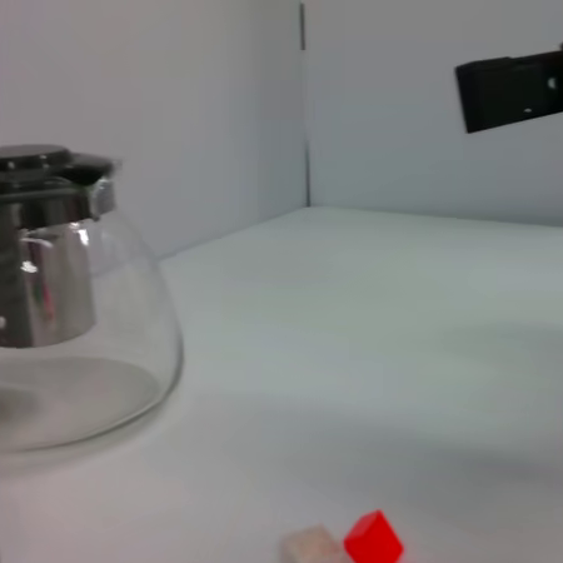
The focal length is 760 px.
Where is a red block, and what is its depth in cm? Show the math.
Location: (374, 544)
Endpoints: (355, 562), (393, 531)
Size in pixels = sqrt((393 - 355)**2 + (562 - 531)**2) = 49 px
True size ~ 1.7 cm
Distance from the camera = focal length * true size / size in pixels = 760 * 1.7 / 49 = 26.4 cm
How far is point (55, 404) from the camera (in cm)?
34.4
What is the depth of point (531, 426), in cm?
35.0
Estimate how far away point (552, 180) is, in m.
0.754
